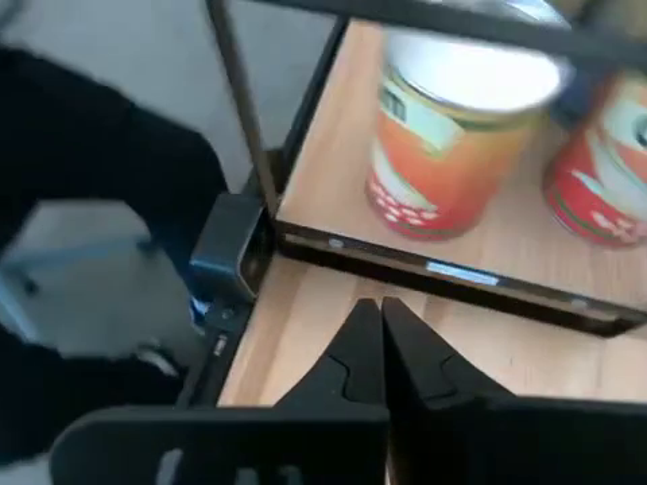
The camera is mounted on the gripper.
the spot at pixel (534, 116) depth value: 15.3 centimetres.
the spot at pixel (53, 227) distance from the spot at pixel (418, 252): 114.5 centimetres.
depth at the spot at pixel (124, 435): 3.5 centimetres.
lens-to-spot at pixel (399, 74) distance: 14.9 centimetres.
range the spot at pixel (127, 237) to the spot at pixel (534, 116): 110.2 centimetres.
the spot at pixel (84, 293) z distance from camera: 107.6 centimetres.
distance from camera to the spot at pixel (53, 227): 110.3 centimetres.
